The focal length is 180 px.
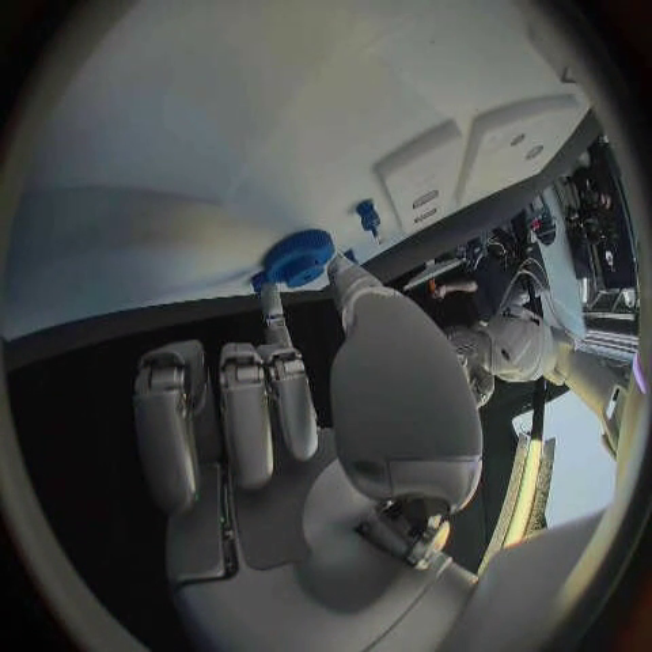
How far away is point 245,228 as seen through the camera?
3.83 inches

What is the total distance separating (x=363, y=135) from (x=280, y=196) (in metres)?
0.048

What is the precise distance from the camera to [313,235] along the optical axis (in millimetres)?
130

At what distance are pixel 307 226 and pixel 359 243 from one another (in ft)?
0.287

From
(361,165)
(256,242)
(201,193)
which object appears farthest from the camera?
(256,242)

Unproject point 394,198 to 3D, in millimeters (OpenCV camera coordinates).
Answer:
(53, -72, 113)

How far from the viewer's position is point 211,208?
70mm

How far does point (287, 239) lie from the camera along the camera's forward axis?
0.419 feet

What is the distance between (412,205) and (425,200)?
0.014 m

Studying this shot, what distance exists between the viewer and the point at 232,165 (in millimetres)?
55

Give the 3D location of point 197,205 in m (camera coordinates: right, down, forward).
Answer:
(-0.054, -0.042, 0.064)

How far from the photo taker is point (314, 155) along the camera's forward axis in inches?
2.70

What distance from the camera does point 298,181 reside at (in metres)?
0.081

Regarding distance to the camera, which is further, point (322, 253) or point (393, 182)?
point (322, 253)

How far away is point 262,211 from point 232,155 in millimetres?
40

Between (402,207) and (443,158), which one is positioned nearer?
(443,158)

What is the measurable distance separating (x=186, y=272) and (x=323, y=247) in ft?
0.332

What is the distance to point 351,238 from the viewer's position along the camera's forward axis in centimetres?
17.3

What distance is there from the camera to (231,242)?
103mm

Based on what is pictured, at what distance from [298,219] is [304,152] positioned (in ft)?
0.158

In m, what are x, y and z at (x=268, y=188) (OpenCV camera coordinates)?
(-0.025, -0.053, 0.077)

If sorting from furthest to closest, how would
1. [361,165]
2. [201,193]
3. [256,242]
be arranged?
[256,242] > [361,165] > [201,193]
